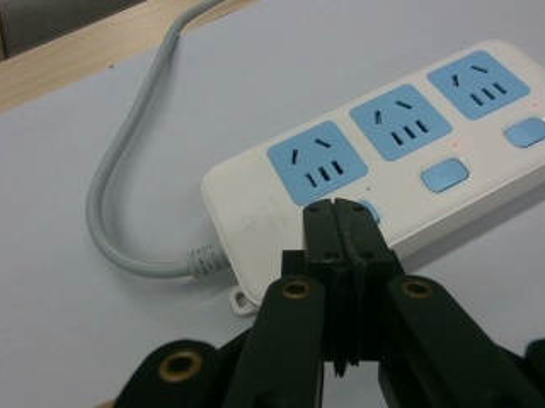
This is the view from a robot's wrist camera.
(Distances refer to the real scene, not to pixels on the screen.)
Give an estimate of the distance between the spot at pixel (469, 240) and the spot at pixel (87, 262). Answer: about 0.183 m
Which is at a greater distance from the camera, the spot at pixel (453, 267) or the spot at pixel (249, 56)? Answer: the spot at pixel (249, 56)
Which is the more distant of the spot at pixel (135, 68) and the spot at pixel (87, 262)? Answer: the spot at pixel (135, 68)
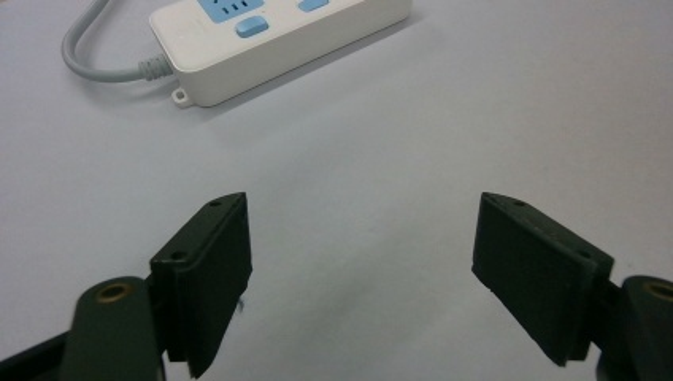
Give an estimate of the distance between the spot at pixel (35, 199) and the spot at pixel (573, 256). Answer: about 0.238 m
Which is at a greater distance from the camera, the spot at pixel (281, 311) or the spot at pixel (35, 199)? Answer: the spot at pixel (35, 199)
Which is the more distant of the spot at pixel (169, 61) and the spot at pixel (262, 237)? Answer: the spot at pixel (169, 61)
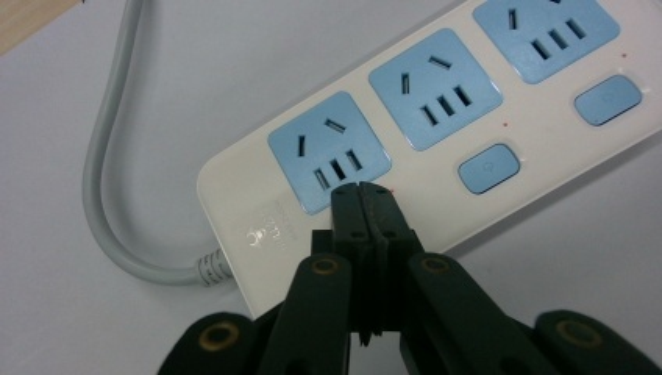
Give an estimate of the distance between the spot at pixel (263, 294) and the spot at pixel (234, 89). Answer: about 0.100 m
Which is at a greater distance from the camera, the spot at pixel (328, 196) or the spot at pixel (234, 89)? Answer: the spot at pixel (234, 89)
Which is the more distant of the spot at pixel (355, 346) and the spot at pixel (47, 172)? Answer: the spot at pixel (47, 172)
